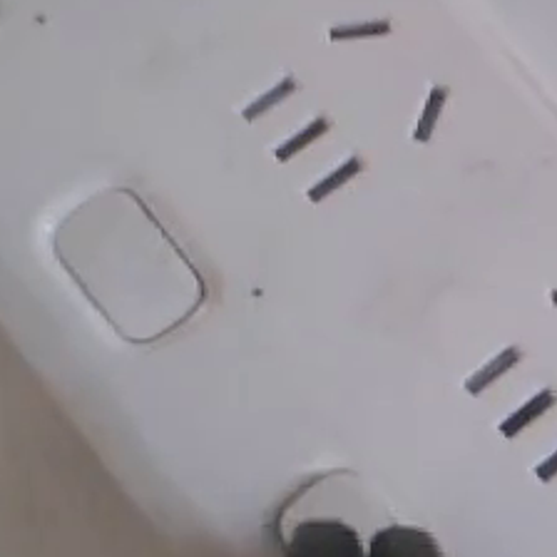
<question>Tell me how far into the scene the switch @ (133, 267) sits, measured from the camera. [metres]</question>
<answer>~0.14 m</answer>
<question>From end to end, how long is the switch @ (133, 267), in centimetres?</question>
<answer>~2 cm</answer>
